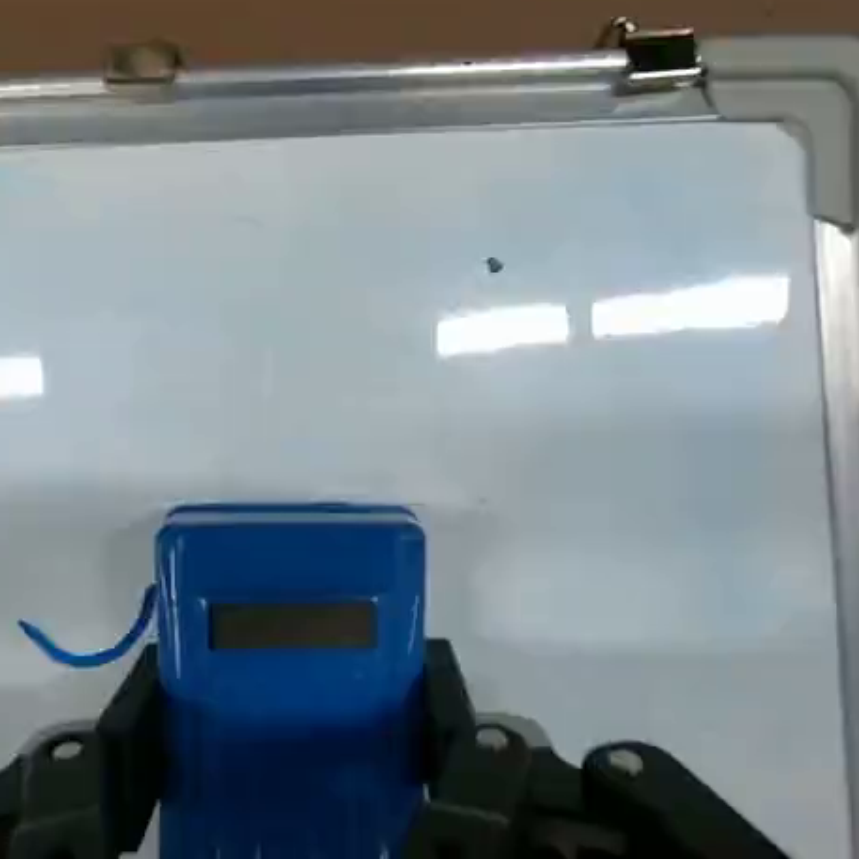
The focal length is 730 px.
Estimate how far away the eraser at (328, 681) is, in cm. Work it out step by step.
Physical span ≈ 4.5 cm
Endpoints: (162, 681), (420, 681)
Span in pixels = 420 − 162 = 258 px
Distance from the camera = focal length × physical span / span in pixels = 730 × 4.5 / 258 = 12.7 cm
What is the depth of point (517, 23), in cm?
18.4
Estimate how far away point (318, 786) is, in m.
0.127
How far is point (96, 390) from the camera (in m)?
0.168
